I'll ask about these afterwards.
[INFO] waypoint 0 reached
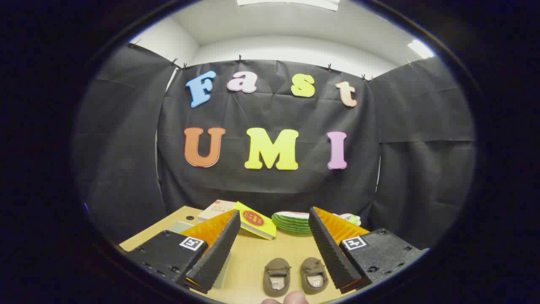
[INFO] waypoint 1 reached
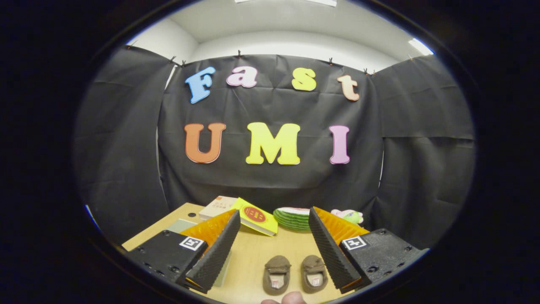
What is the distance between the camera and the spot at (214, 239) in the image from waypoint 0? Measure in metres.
0.077 m
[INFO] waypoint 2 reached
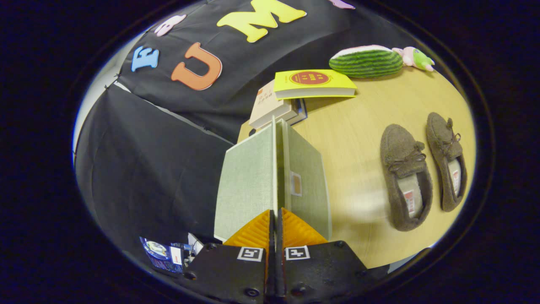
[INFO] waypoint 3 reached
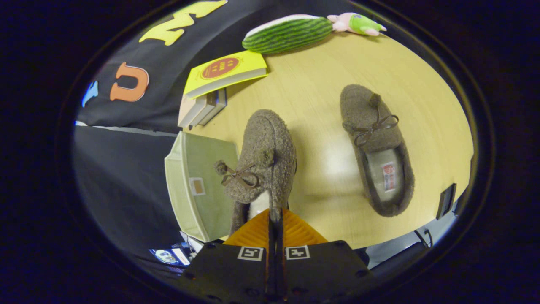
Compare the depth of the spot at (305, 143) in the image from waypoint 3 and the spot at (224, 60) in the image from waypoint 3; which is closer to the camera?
the spot at (305, 143) in the image from waypoint 3
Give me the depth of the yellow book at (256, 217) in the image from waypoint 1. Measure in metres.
0.589 m
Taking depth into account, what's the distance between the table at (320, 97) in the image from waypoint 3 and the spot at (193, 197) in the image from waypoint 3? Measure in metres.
0.344 m
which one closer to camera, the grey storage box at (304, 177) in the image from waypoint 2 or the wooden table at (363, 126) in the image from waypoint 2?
the grey storage box
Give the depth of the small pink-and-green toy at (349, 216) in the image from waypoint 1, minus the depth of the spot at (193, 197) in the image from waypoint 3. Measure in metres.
0.327 m
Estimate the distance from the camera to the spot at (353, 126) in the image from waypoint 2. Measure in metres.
0.320 m
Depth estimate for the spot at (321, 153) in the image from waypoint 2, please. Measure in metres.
0.359 m
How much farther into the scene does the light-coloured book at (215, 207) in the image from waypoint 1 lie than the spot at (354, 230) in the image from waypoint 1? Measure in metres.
0.533 m
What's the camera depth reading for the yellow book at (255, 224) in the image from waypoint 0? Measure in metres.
0.557 m
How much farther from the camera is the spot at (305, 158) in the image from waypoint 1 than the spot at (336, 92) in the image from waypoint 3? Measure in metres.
0.597 m
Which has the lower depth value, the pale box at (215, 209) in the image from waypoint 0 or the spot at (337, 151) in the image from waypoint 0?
the pale box at (215, 209) in the image from waypoint 0
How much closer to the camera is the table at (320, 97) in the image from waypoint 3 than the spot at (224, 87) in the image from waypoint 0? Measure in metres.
0.578 m
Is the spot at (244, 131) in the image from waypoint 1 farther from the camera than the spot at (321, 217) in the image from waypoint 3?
yes
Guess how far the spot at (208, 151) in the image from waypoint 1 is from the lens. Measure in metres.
0.821 m
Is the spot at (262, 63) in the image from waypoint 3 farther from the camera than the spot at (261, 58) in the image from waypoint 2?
no
